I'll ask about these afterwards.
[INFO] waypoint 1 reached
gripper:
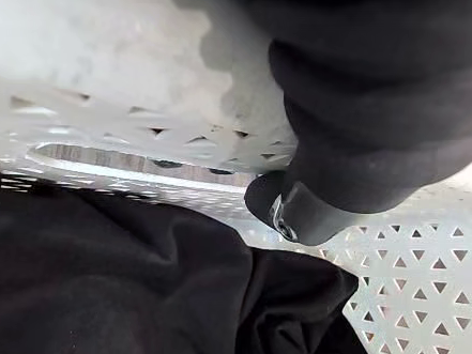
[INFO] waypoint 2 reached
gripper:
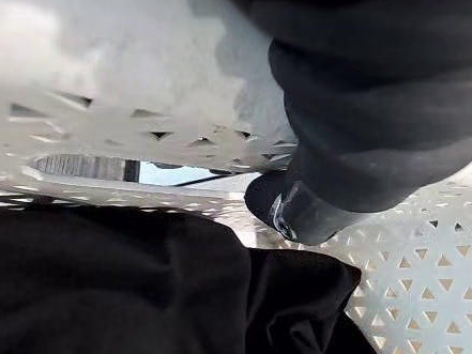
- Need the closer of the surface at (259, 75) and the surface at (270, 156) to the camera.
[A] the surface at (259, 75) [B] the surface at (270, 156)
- [A] the surface at (259, 75)
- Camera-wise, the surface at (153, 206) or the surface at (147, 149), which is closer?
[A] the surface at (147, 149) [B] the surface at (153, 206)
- [A] the surface at (147, 149)
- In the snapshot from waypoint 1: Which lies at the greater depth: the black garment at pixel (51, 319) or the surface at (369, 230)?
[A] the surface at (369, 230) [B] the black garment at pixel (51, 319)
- [A] the surface at (369, 230)
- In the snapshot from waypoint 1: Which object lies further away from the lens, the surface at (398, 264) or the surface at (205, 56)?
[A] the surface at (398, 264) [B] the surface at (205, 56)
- [A] the surface at (398, 264)
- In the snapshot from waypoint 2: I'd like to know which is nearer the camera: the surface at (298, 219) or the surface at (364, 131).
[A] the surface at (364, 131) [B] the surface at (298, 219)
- [A] the surface at (364, 131)
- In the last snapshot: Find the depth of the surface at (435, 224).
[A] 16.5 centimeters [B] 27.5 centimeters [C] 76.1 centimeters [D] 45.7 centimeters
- [A] 16.5 centimeters
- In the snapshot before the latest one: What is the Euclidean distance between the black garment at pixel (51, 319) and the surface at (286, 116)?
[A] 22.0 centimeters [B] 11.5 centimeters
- [B] 11.5 centimeters
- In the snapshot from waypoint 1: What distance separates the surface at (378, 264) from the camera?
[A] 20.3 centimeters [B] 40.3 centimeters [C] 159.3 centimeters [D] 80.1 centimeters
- [A] 20.3 centimeters
